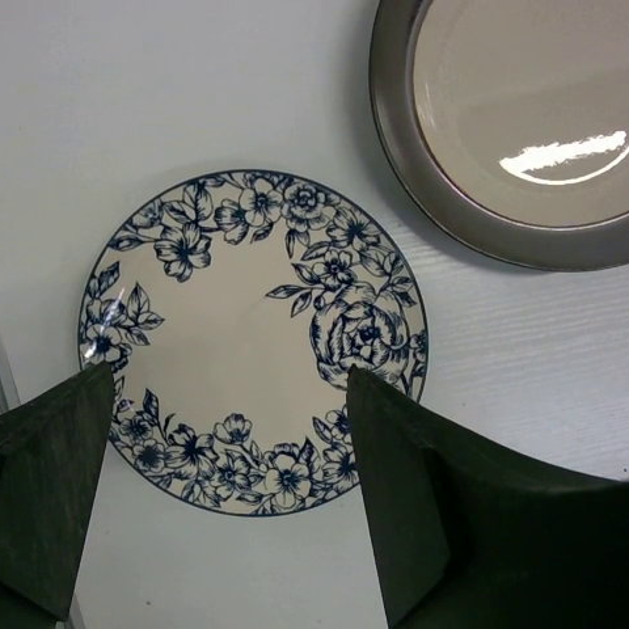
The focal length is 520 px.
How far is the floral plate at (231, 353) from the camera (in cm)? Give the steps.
Physical size ≈ 21.6 cm
Edges: (148, 480), (348, 200)
Size in the image = √((348 - 148)² + (480 - 200)²) = 344 px
Distance = focal length · physical size / size in the image = 520 · 21.6 / 344 = 32.7 cm
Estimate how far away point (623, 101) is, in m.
0.298
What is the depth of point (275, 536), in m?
0.351
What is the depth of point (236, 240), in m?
0.330
